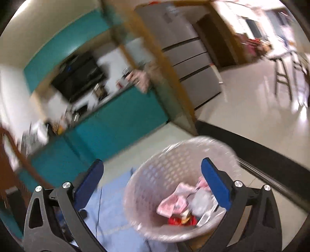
Q: The white basket seen at (174, 174) — depth?
A: 14.9 in.
Q: Distance to the spot at (208, 101) exceeds distance to the grey fridge seen at (186, 50) by how much?
A: 12.1 in.
Q: Not the pixel distance, the real one: how far is the white basket seen at (174, 174) from the grey fridge seen at (186, 50)?
A: 64.2 in.
Q: Please tell me the depth of the spot at (190, 124) as seen from the camera.
A: 42.8 in.
Q: How far does the camera sit from the spot at (188, 171)?
A: 14.4 in.
Q: What distance is the spot at (127, 202) from the camera at?
A: 9.4 in.
Q: How far does the spot at (147, 63) lie from the point of view of this shot?
A: 44.8 in.
